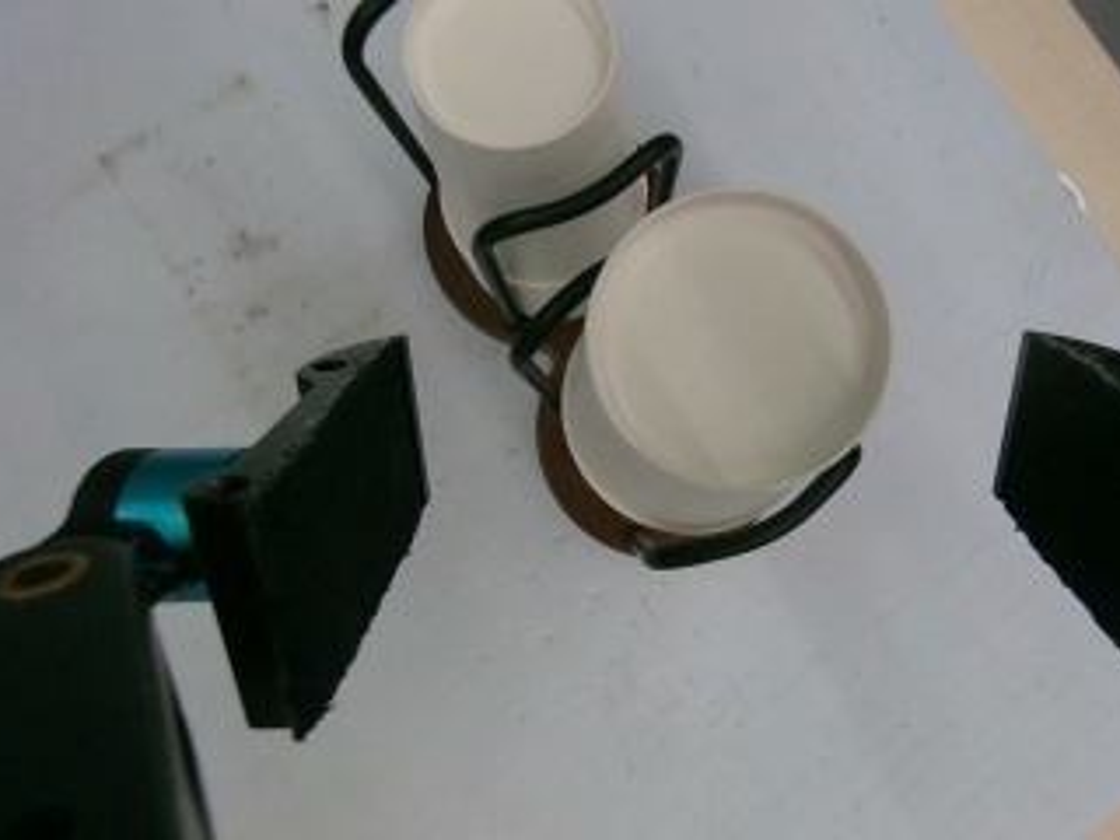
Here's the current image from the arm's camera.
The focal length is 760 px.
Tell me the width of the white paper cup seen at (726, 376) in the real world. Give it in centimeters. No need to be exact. 6 cm
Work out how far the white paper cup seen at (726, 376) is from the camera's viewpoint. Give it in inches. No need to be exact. 6 in
